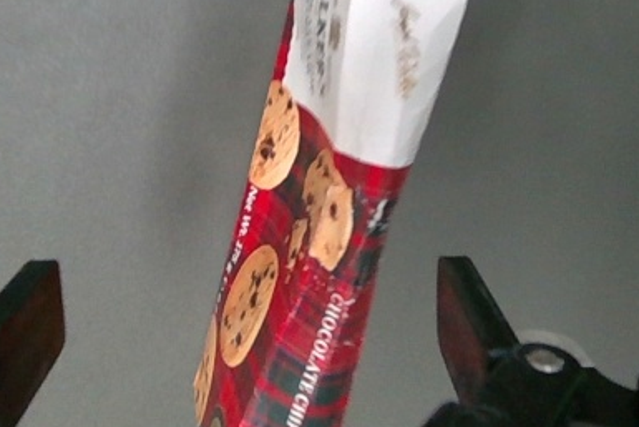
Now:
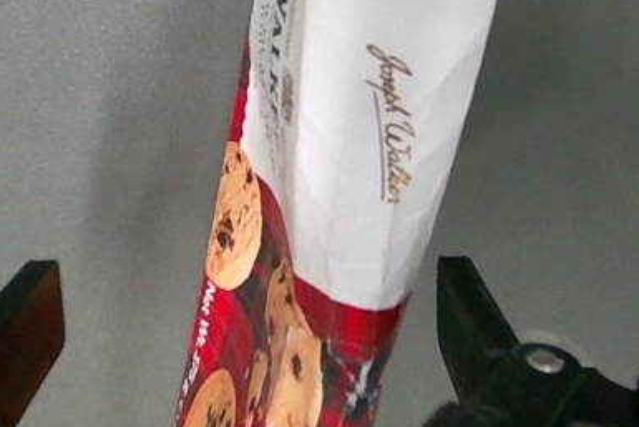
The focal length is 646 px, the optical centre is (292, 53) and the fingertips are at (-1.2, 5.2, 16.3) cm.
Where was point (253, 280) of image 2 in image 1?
[291, 178]
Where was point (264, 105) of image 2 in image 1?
[307, 49]
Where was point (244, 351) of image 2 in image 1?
[283, 227]
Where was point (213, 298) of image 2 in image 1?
[255, 197]
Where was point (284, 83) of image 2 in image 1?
[332, 24]
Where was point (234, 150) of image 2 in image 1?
[277, 86]
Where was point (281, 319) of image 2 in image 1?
[319, 189]
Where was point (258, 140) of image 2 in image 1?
[298, 76]
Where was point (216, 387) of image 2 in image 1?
[258, 258]
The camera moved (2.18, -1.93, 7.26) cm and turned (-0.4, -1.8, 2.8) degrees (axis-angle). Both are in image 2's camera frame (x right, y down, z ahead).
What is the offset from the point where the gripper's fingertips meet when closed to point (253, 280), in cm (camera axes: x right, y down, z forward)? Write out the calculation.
In image 1: (291, 178)
Lens distortion: small
Corrected for the turn = (291, 178) rotated by (0.4, 1.8, -2.8) degrees = (317, 173)
Parallax in y = 173 - 280 = -107 px
Pixels from centre = 173 - 53 = 120 px
Depth = (focal length × move down - pixels from centre × move ahead) / parallax = (646 × (-1.93) - 120 × 7.26) / (-107) = (-1246.78 - 871.2) / (-107) = -2117.98 / (-107) = 19.8 cm
Right of the camera = (x - centre x) × depth / focal length = (253 - 292) × 19.8 / 646 = -1.2 cm
Down from the camera = (y - centre y) × depth / focal length = (280 - 53) × 19.8 / 646 = 7.0 cm
From the fingertips = (right, down, depth) - fingertips = (-1.2, 7.0, 19.8) - (-1.2, 5.2, 16.3) = (0.0, 1.8, 3.5) cm
Between the fingers? no
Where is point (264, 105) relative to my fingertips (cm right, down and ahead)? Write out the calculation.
In image 1: (307, 49)
Lens distortion: small
Corrected for the turn = (307, 49) rotated by (0.4, 1.8, -2.8) degrees = (327, 43)
Parallax in x = 327 - 264 = 63 px
Pixels from centre = 327 - 292 = 35 px
Depth = (focal length × move right - pixels from centre × move ahead) / parallax = (646 × 2.18 - 35 × 7.26) / 63 = (1408.28 - 254.1) / 63 = 1154.18 / 63 = 18.3 cm
Right of the camera = (x - centre x) × depth / focal length = (264 - 292) × 18.3 / 646 = -0.8 cm
Down from the camera = (y - centre y) × depth / focal length = (105 - 53) × 18.3 / 646 = 1.5 cm
From the fingertips = (right, down, depth) - fingertips = (-0.8, 1.5, 18.3) - (-1.2, 5.2, 16.3) = (0.4, -3.7, 2.0) cm
Between the fingers? no
